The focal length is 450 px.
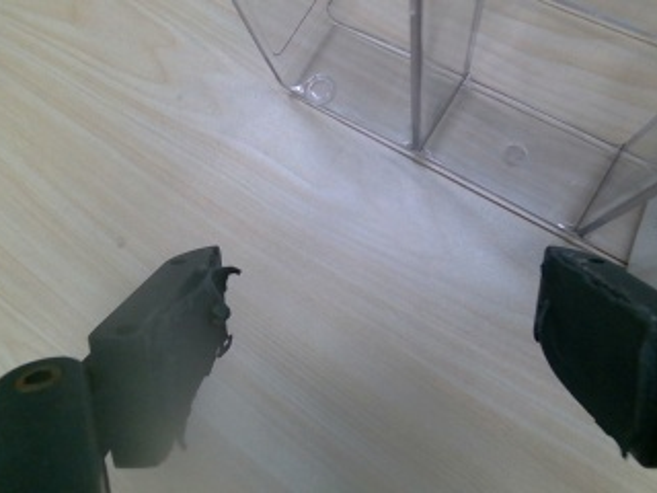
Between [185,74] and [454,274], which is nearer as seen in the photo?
[454,274]

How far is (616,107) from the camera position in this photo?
197 mm

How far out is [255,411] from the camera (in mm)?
210

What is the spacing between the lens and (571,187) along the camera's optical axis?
0.20 meters

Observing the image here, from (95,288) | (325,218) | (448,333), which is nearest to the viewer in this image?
(448,333)

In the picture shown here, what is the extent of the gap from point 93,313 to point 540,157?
23.6 centimetres

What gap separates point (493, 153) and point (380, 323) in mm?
95

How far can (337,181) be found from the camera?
0.720ft

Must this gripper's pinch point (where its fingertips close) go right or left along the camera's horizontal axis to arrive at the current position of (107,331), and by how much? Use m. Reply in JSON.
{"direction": "left", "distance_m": 0.045}

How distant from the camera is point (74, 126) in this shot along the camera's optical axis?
0.854 feet

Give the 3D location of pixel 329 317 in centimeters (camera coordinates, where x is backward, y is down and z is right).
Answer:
(-21.0, 3.3, 0.1)

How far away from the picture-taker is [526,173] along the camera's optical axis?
7.90 inches

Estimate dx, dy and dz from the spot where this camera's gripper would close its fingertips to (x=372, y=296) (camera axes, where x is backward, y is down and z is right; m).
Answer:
(-0.095, 0.017, 0.008)

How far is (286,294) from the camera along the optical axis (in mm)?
216

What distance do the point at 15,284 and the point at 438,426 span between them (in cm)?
23.6

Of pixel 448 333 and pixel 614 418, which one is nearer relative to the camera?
pixel 614 418

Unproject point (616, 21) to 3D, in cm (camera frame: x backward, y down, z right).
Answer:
(-20.4, -10.6, 13.6)

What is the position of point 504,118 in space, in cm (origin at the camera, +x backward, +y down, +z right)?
(-20.7, -6.0, 8.3)

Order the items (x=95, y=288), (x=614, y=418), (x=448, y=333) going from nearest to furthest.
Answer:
(x=614, y=418), (x=448, y=333), (x=95, y=288)

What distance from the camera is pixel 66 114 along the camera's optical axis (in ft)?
0.86

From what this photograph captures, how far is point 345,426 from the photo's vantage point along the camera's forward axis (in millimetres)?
200

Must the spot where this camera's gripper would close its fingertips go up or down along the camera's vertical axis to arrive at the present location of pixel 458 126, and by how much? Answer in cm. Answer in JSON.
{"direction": "up", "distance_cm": 6.4}

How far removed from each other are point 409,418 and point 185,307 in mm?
147

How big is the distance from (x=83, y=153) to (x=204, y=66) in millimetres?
85

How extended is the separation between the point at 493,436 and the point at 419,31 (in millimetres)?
194

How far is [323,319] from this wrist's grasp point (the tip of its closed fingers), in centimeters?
10.3
